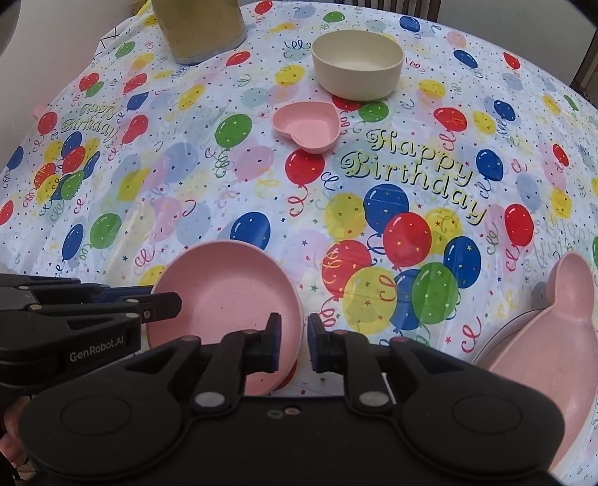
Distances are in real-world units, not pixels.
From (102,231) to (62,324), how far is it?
216 mm

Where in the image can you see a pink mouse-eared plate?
(549, 333)

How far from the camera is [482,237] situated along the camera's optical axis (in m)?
0.223

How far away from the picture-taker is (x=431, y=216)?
0.237m

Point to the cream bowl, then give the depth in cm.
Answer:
[357,63], 31.2 cm

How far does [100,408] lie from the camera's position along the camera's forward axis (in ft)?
0.144

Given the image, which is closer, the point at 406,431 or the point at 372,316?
the point at 406,431

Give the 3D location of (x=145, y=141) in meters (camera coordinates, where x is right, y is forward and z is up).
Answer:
(-0.196, 0.311, 0.149)

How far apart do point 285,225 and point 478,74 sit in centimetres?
40.2

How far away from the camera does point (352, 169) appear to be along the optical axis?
0.260 meters

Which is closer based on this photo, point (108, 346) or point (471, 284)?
point (108, 346)

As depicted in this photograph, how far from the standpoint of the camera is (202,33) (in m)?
0.325

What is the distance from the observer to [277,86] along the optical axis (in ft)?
1.052

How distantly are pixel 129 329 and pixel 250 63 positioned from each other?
0.389 meters

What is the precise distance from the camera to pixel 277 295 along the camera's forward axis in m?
0.182

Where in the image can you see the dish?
[306,125]

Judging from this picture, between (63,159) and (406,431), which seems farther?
(63,159)

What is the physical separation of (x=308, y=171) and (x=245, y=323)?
0.161 meters

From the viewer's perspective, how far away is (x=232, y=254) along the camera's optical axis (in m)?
0.186

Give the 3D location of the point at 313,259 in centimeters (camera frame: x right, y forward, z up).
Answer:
(1.7, 23.8, -0.4)
